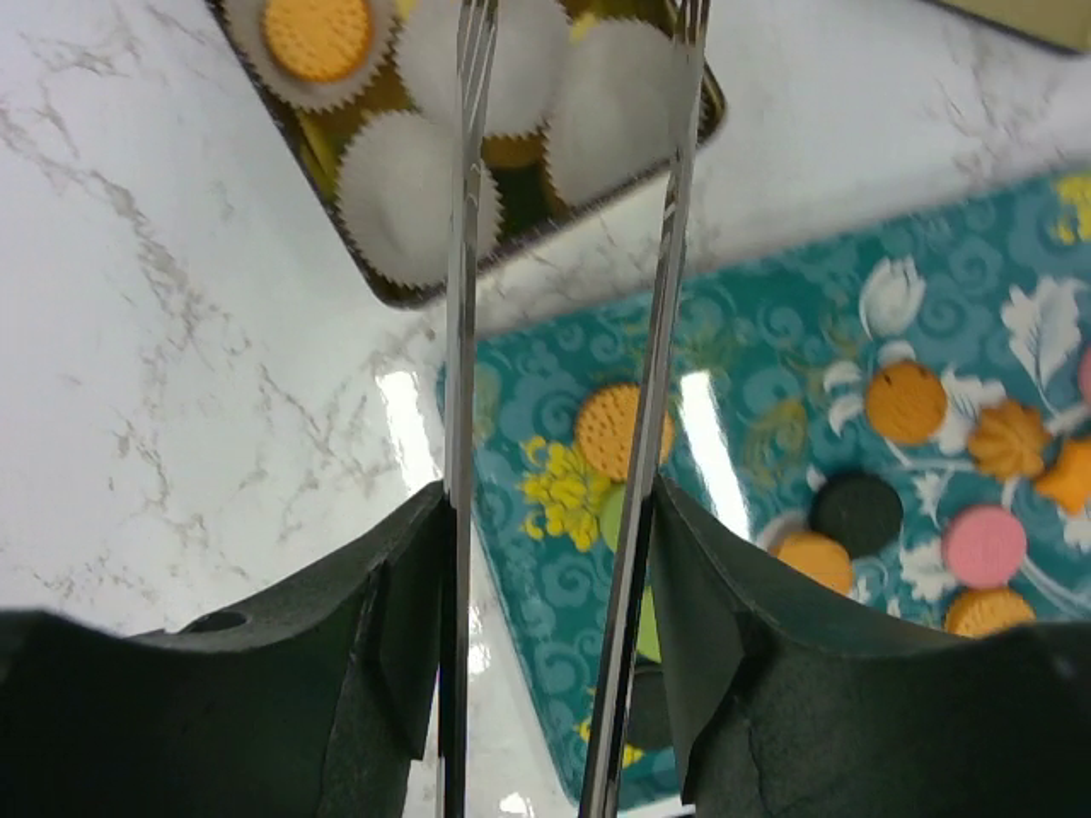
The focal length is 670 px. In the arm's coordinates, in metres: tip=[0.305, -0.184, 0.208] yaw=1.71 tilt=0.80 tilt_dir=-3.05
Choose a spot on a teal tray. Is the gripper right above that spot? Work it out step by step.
Teal tray: pixel (972, 288)
Where the gripper would land: (535, 416)
Gap right in the picture: about 0.226 m
Gap up in the picture: about 0.065 m
Picture right, in the arm's axes = (cos(yaw), sin(yaw)) = (cos(1.71), sin(1.71)) = (-0.139, 0.990)
Picture up, in the arm's axes = (-sin(yaw), cos(yaw)) = (-0.990, -0.139)
Move = gap right * picture right + gap up * picture up = 0.226 * (-0.139, 0.990) + 0.065 * (-0.990, -0.139) = (-0.096, 0.215) m
Target = tip + move = (0.305, -0.184) + (-0.096, 0.215) = (0.209, 0.031) m
Distance to move = sqrt((-0.096)^2 + 0.215^2) = 0.235 m
Lined up (within 0.02 m)? 0.235 >= 0.02, so no
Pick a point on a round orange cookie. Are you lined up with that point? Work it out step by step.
Round orange cookie: pixel (907, 399)
Where the gripper would land: (535, 416)
Gap right in the picture: about 0.190 m
Gap up in the picture: about 0.008 m
Picture right, in the arm's axes = (cos(yaw), sin(yaw)) = (cos(1.71), sin(1.71)) = (-0.139, 0.990)
Picture up, in the arm's axes = (-sin(yaw), cos(yaw)) = (-0.990, -0.139)
Move = gap right * picture right + gap up * picture up = 0.190 * (-0.139, 0.990) + 0.008 * (-0.990, -0.139) = (-0.034, 0.187) m
Target = tip + move = (0.305, -0.184) + (-0.034, 0.187) = (0.271, 0.003) m
Distance to move = sqrt((-0.034)^2 + 0.187^2) = 0.190 m
Lined up (within 0.02 m)? 0.190 >= 0.02, so no
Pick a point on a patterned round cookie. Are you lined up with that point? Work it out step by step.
Patterned round cookie: pixel (316, 38)
Where the gripper would land: (535, 416)
Gap right in the picture: about -0.097 m
Gap up in the picture: about 0.173 m
Picture right, in the arm's axes = (cos(yaw), sin(yaw)) = (cos(1.71), sin(1.71)) = (-0.139, 0.990)
Picture up, in the arm's axes = (-sin(yaw), cos(yaw)) = (-0.990, -0.139)
Move = gap right * picture right + gap up * picture up = -0.097 * (-0.139, 0.990) + 0.173 * (-0.990, -0.139) = (-0.158, -0.120) m
Target = tip + move = (0.305, -0.184) + (-0.158, -0.120) = (0.147, -0.304) m
Distance to move = sqrt((-0.158)^2 + (-0.120)^2) = 0.198 m
Lined up (within 0.02 m)? 0.198 >= 0.02, so no
